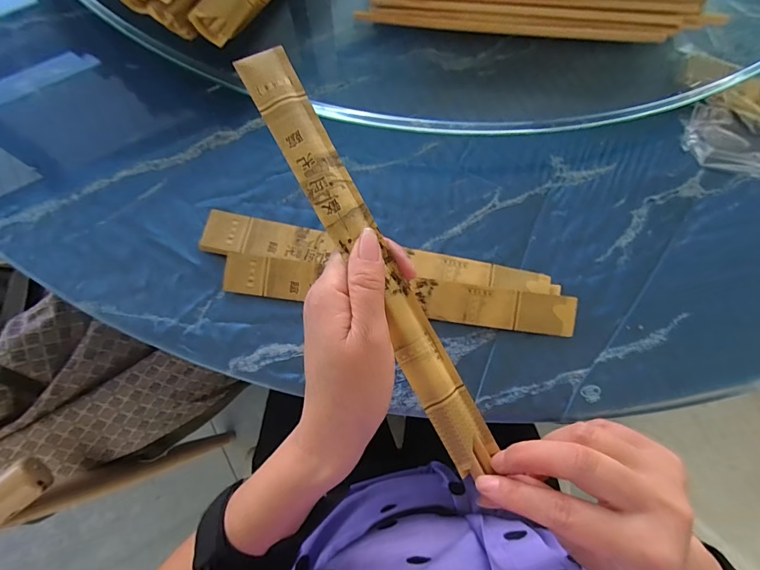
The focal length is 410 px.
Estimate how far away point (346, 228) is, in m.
0.228
